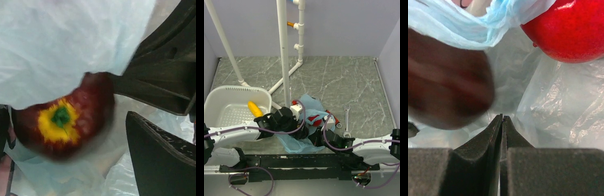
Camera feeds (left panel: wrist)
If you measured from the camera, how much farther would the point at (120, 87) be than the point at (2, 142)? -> ~6.3 centimeters
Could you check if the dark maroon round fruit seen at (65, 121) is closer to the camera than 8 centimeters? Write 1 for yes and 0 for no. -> 0
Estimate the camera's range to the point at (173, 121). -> ~23.0 centimeters
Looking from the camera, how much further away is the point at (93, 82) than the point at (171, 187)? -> ~6.3 centimeters
